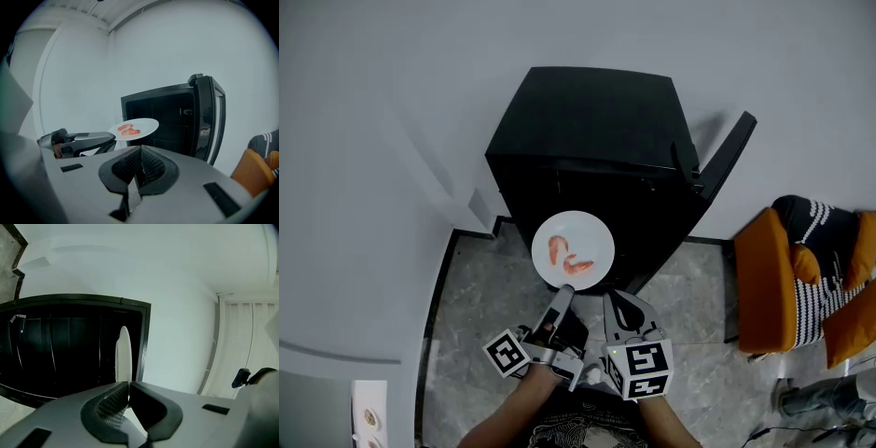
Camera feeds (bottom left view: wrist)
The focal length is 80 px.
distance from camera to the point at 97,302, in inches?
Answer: Roughly 8.8 inches.
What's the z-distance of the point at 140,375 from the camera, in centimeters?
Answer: Its depth is about 31.7 centimeters.
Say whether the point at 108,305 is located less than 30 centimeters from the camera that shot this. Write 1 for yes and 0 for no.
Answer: 1
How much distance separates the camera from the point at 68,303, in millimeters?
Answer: Roughly 186 millimeters from the viewpoint.
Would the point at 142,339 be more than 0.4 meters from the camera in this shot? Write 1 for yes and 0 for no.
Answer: 0
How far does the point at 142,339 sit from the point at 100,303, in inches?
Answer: Somewhere around 7.3 inches.
